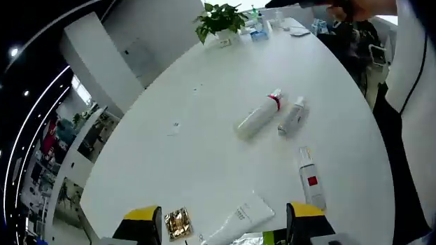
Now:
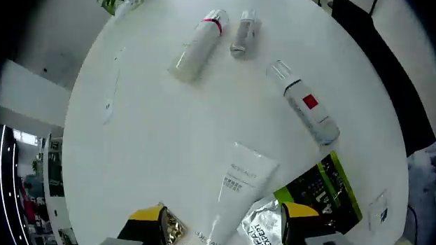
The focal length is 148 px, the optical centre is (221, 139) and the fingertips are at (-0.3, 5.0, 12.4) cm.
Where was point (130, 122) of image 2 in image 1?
[190, 146]
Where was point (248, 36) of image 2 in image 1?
[293, 121]
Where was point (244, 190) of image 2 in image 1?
[245, 222]
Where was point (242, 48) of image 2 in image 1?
[285, 130]
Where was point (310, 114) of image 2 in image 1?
[308, 189]
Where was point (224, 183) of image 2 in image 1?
[234, 212]
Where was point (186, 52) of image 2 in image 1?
[248, 119]
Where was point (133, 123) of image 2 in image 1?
[191, 148]
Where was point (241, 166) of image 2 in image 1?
[250, 207]
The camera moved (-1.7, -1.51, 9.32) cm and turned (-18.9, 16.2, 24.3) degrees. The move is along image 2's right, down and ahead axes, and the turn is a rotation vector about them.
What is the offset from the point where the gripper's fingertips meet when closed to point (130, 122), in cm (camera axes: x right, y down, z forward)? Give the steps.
Match in image 1: (190, 146)
Lens distortion: too large to triangulate
Depth ≈ 25.7 cm
Right of the camera ≈ -18.4 cm
Down from the camera ≈ -3.5 cm
From the fingertips = (right, down, depth) − fingertips = (-18.4, -3.5, 25.7) − (-0.3, 5.0, 12.4) = (-18.1, -8.5, 13.3) cm
Between the fingers? no
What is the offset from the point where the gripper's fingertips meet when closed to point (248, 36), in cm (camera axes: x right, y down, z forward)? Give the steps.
Match in image 1: (293, 121)
Lens distortion: too large to triangulate
Depth ≈ 19.2 cm
Right of the camera ≈ 4.2 cm
Down from the camera ≈ -16.4 cm
From the fingertips = (right, down, depth) − fingertips = (4.2, -16.4, 19.2) − (-0.3, 5.0, 12.4) = (4.5, -21.4, 6.8) cm
Between the fingers? no
